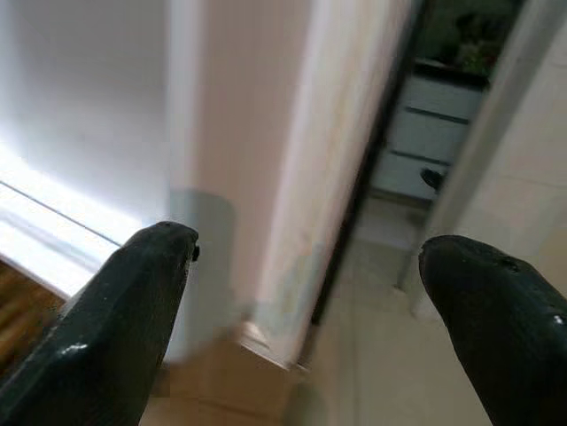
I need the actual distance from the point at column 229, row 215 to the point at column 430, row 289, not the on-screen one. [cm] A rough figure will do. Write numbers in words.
Eight centimetres
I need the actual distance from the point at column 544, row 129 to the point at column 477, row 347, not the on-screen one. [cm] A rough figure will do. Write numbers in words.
One hundred centimetres
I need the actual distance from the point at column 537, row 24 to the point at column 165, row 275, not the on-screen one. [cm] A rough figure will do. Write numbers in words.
One hundred seven centimetres
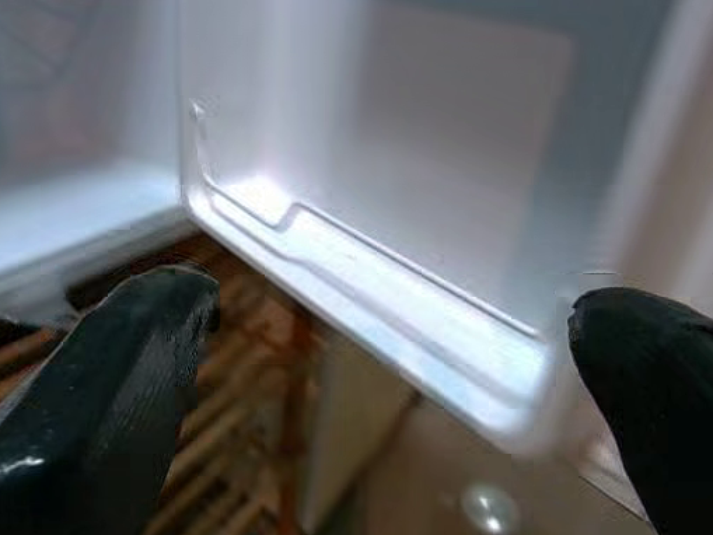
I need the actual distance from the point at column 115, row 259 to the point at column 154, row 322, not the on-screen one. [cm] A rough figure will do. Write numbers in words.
Forty-two centimetres
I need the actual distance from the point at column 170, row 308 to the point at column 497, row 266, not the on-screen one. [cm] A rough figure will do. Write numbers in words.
Twenty-seven centimetres
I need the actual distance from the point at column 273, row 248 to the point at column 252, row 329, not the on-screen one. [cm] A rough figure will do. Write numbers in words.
Twenty-six centimetres
